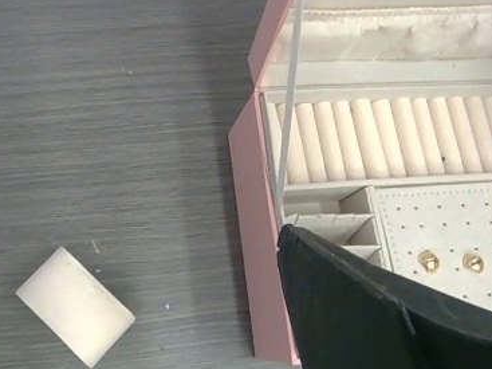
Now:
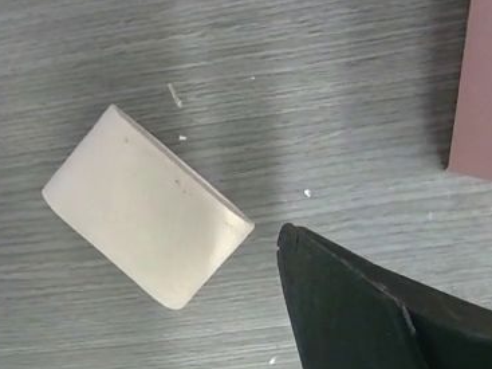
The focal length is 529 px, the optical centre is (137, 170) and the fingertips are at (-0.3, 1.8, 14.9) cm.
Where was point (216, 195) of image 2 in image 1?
[116, 298]
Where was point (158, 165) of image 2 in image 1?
[85, 279]
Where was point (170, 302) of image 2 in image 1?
[89, 360]
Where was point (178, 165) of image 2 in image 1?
[96, 280]
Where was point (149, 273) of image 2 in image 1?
[77, 339]
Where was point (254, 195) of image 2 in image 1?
[137, 306]
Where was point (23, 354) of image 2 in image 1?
out of view
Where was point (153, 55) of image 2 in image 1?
[85, 223]
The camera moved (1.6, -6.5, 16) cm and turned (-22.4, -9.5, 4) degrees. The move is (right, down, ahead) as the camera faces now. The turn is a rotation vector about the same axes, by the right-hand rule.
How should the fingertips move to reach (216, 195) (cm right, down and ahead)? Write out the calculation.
In image 1: (116, 298)
Lens distortion: small
Corrected for the turn = (116, 298) rotated by (22.4, 9.5, -4) degrees = (206, 86)
Shift in y = 86 - 195 = -109 px
Pixels from centre = 86 - 170 = -84 px
Depth = (focal length * move down - pixels from centre * move ahead) / shift = (529 * (-6.5) - (-84) * 16) / (-109) = (-3438.5 - (-1344)) / (-109) = -2094.5 / (-109) = 19.2 cm
Right of the camera = (x - centre x) * depth / focal length = (216 - 137) * 19.2 / 529 = 2.9 cm
Down from the camera = (y - centre y) * depth / focal length = (195 - 170) * 19.2 / 529 = 0.9 cm
Offset = (right, down, depth) - fingertips = (2.9, 0.9, 19.2) - (-0.3, 1.8, 14.9) = (3.2, -0.9, 4.3) cm
Would closing now pinch that exact spot? no
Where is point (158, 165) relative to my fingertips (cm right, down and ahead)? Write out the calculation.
In image 1: (85, 279)
Lens distortion: small
Corrected for the turn = (85, 279) rotated by (22.4, 9.5, -4) degrees = (174, 69)
Shift in y = 69 - 165 = -96 px
Pixels from centre = 69 - 170 = -101 px
Depth = (focal length * move down - pixels from centre * move ahead) / shift = (529 * (-6.5) - (-101) * 16) / (-96) = (-3438.5 - (-1616)) / (-96) = -1822.5 / (-96) = 19.0 cm
Right of the camera = (x - centre x) * depth / focal length = (158 - 137) * 19.0 / 529 = 0.8 cm
Down from the camera = (y - centre y) * depth / focal length = (165 - 170) * 19.0 / 529 = -0.2 cm
Offset = (right, down, depth) - fingertips = (0.8, -0.2, 19.0) - (-0.3, 1.8, 14.9) = (1.1, -2.0, 4.1) cm
Would closing now pinch that exact spot? no
